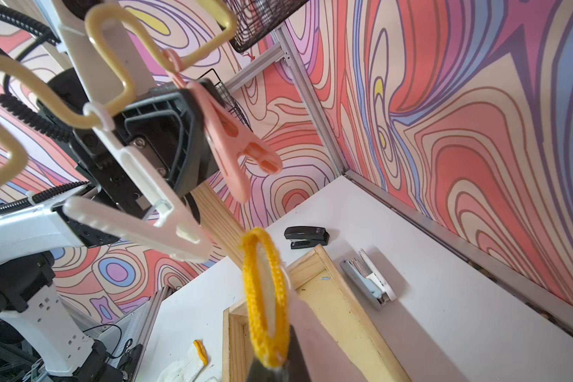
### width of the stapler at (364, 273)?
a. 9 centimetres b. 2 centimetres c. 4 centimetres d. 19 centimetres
c. 4 centimetres

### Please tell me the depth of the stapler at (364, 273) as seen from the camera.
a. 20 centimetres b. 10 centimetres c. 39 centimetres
c. 39 centimetres

